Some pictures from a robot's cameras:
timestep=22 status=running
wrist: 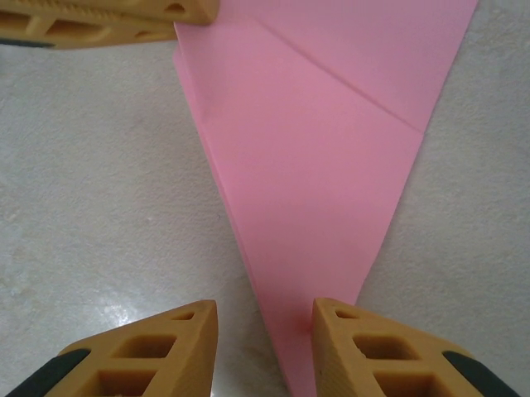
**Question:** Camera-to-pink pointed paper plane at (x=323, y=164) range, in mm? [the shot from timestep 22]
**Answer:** 114 mm.

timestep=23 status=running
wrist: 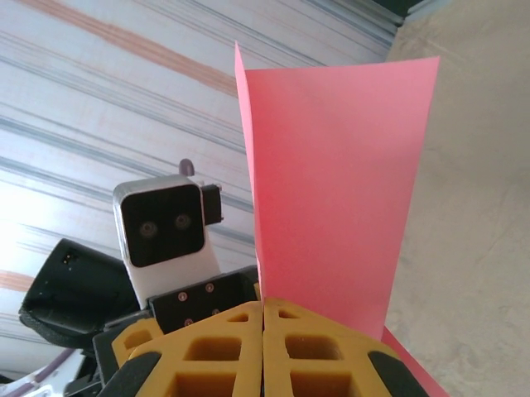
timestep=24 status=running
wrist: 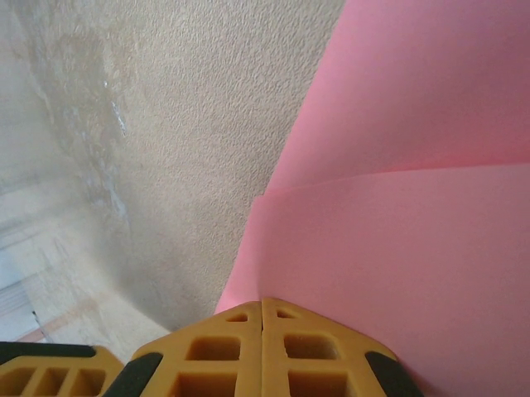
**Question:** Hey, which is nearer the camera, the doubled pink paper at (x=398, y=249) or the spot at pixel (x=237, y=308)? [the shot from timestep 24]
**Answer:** The doubled pink paper at (x=398, y=249).

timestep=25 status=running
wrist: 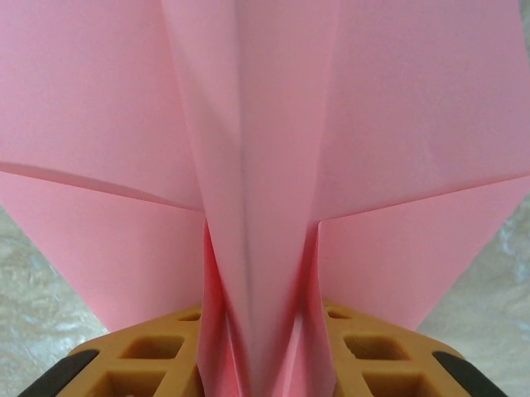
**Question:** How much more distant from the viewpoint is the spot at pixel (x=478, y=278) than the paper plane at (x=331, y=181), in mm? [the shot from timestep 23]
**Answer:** 230 mm.

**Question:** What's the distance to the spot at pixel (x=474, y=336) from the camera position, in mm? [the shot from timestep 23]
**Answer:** 312 mm.

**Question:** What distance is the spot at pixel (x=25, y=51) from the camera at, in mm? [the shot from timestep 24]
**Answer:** 150 mm.

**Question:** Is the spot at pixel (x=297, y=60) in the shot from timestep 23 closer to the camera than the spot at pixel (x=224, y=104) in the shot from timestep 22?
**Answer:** No.

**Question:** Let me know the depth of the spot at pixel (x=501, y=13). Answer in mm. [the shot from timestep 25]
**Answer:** 73 mm.

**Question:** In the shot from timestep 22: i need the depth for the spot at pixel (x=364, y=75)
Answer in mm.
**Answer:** 116 mm.

